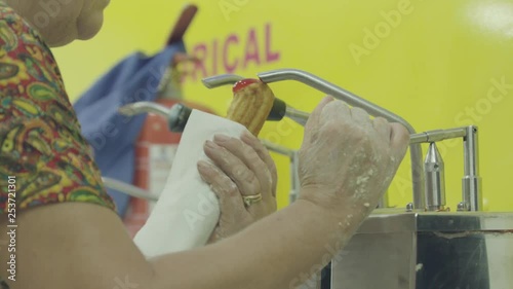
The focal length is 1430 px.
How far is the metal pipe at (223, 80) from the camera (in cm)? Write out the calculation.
Opposite edges: (202, 83), (243, 77)
Physical size ≈ 3.9 cm
Size in the image = √((243 − 202)² + (83 − 77)²) = 41 px
Distance from the camera = focal length × physical size / size in the image = 1430 × 3.9 / 41 = 136.0 cm
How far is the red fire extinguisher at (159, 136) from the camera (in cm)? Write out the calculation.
Opposite edges: (197, 7), (127, 228)
Physical size ≈ 37.0 cm
Size in the image = √((197 − 127)² + (228 − 7)²) = 232 px
Distance from the camera = focal length × physical size / size in the image = 1430 × 37.0 / 232 = 228.1 cm
